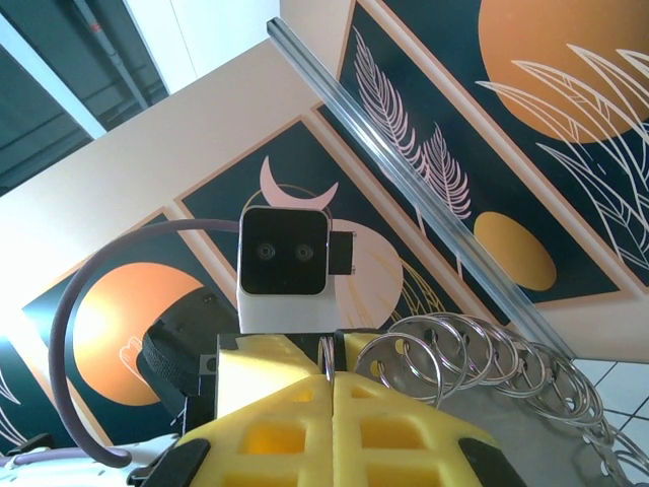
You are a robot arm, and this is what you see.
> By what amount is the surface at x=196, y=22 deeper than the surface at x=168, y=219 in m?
1.357
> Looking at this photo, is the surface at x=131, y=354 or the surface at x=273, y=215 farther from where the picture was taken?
surface at x=131, y=354
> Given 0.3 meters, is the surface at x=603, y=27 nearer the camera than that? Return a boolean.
False
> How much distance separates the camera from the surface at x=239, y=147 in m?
0.838
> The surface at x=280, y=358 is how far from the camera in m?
0.115
